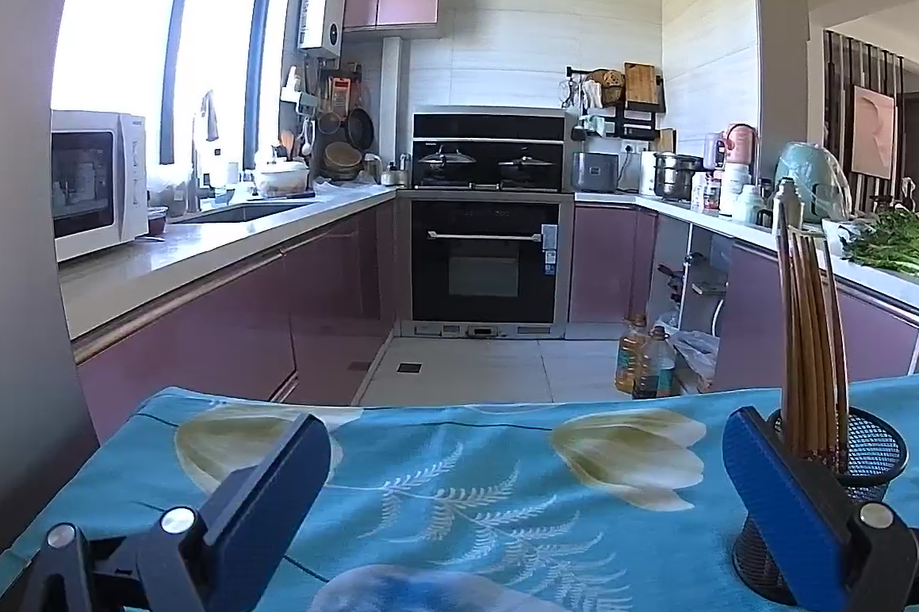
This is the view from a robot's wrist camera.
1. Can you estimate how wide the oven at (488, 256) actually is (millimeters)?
821 mm
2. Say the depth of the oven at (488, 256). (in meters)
2.482 m
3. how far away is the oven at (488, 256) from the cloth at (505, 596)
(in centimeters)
228.0 cm
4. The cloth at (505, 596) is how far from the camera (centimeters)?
22.5 cm
